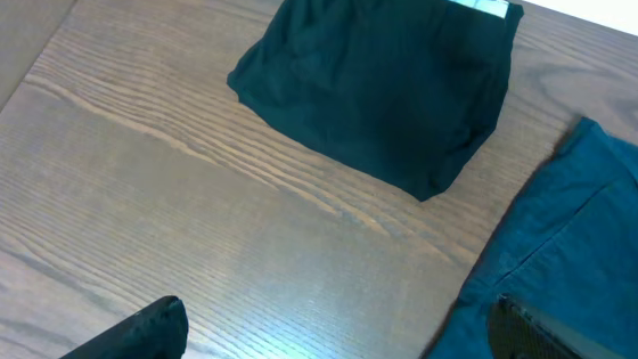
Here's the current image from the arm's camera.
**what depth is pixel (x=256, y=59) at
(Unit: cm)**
43.0 cm

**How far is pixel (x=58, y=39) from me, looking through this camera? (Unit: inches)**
20.3 in

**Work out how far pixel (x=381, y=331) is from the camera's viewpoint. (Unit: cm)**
38.4 cm

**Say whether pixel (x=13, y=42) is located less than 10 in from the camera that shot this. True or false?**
false

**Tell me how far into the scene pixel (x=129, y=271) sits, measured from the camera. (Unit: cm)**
42.6 cm

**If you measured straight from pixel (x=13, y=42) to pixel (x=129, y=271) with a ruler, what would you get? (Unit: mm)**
325 mm

